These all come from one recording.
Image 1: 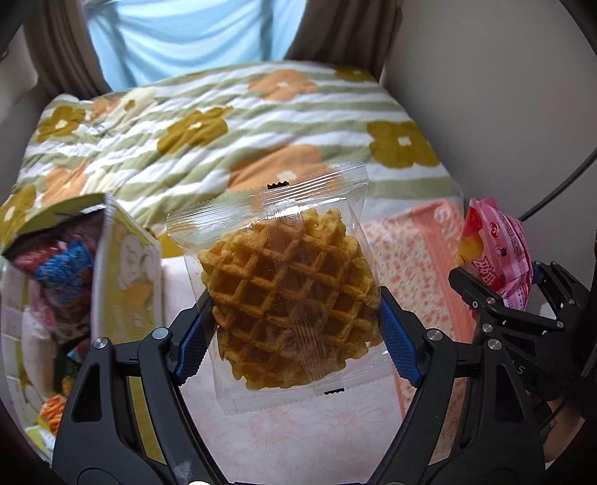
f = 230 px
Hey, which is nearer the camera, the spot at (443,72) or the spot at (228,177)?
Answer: The spot at (228,177).
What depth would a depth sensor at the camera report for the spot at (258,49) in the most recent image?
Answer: 1.061 m.
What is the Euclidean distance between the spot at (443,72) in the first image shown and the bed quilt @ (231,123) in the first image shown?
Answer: 0.885 m.
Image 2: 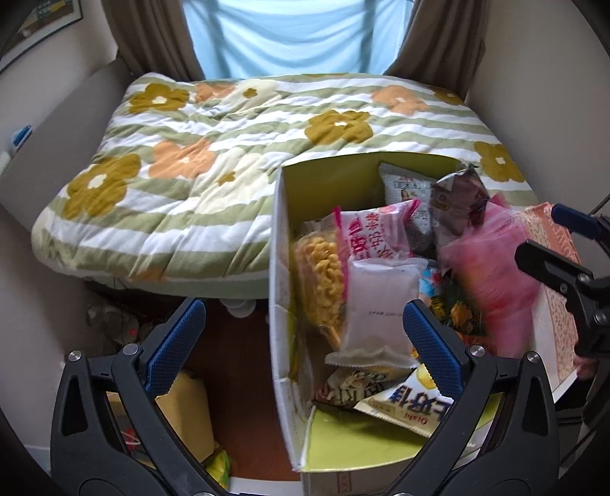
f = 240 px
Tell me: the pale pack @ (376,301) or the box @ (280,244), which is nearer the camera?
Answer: The pale pack.
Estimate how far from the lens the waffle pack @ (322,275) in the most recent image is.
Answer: 0.193 m.
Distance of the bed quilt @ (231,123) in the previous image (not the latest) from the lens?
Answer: 0.684 m.
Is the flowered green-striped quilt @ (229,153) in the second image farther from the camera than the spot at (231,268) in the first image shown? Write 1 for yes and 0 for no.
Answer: 1
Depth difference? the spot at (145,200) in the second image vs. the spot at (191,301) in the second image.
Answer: 0.476 m.
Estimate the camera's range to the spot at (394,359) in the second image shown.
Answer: 0.169 m.
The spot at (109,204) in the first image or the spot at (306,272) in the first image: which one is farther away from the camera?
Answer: The spot at (109,204) in the first image.
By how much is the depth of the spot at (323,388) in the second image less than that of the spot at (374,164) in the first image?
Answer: 0.412 m.
